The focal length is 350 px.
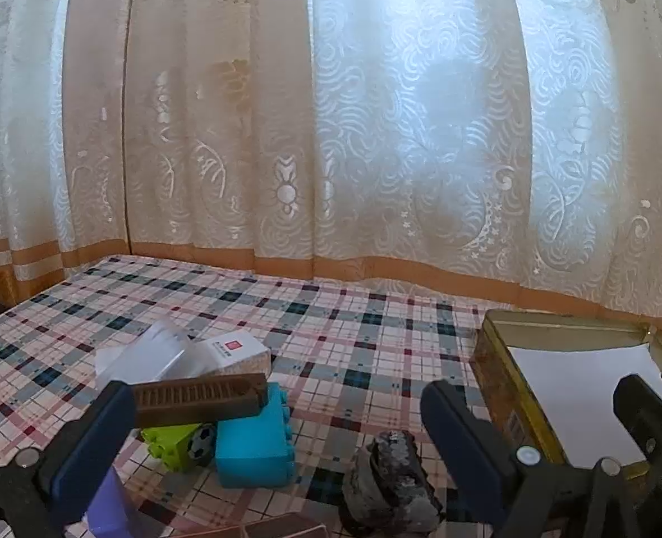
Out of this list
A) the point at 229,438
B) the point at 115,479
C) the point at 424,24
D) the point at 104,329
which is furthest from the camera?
the point at 424,24

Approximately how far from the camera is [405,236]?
17.52 inches

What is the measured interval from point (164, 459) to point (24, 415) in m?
0.133

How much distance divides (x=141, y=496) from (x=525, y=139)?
1.567 feet

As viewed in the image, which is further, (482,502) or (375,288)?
(375,288)

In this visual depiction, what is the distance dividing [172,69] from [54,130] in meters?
0.240

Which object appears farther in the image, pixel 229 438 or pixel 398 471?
pixel 229 438

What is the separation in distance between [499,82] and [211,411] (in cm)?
41.9

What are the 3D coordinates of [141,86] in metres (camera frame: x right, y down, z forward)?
(-0.263, -0.273, 0.394)

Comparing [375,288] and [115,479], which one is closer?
[115,479]

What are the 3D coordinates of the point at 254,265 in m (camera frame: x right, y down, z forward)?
(-0.107, -0.005, 0.473)

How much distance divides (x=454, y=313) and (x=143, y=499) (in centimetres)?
37.5

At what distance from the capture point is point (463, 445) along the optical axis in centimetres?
7.8

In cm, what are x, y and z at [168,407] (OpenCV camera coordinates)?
(-8.7, 7.6, 16.1)

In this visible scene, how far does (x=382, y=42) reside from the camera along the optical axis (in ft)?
1.175

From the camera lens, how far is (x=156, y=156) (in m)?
0.434

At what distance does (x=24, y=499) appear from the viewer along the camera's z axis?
35 millimetres

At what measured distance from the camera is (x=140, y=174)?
447 mm

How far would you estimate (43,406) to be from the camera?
0.591 ft

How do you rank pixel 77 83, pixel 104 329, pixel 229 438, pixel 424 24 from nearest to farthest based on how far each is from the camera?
pixel 229 438 < pixel 104 329 < pixel 424 24 < pixel 77 83

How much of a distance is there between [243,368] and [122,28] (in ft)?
1.718

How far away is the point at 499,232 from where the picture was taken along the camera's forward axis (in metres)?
0.393

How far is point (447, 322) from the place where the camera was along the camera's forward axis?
38.0cm
